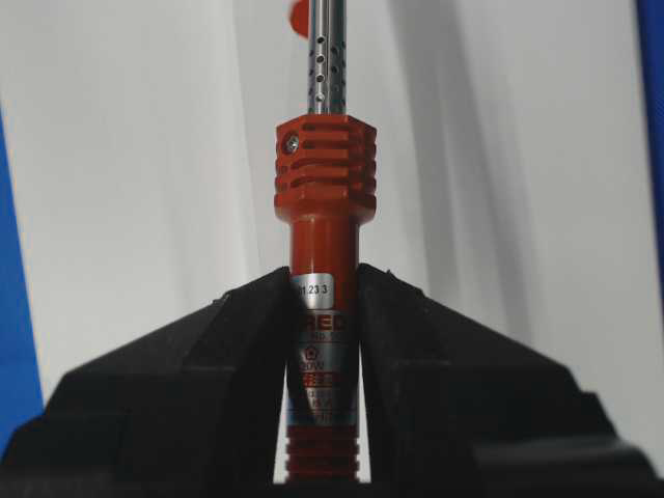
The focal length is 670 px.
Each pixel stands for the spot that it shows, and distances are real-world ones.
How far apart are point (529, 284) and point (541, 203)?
0.029 meters

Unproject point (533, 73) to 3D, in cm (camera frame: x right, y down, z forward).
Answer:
(7.3, -6.6, 24.0)

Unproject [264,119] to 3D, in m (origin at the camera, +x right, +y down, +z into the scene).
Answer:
(-0.022, -0.049, 0.237)

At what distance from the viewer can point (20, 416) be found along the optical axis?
0.250 metres

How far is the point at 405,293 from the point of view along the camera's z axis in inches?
5.00

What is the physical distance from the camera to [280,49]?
0.778 feet

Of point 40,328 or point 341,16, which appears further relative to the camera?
point 40,328

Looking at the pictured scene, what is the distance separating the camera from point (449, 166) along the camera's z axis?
0.241 m

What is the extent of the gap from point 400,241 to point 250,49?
0.086 m

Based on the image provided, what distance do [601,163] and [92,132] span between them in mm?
183

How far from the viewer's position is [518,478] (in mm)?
66

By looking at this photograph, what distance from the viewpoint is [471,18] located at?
240 millimetres

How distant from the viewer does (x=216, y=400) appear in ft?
0.255

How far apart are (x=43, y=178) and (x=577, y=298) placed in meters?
0.198

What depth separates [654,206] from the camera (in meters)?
0.242

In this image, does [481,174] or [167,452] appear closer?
[167,452]

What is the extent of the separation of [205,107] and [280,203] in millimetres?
104

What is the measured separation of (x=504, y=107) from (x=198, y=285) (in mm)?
127

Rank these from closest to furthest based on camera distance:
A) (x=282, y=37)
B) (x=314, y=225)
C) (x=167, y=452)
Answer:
1. (x=167, y=452)
2. (x=314, y=225)
3. (x=282, y=37)

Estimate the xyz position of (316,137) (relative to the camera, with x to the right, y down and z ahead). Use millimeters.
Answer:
(-2, -27, 152)

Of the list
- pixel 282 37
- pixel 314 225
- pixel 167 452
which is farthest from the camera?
pixel 282 37

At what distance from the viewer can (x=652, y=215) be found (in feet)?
0.790

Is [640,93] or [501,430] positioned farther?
[640,93]
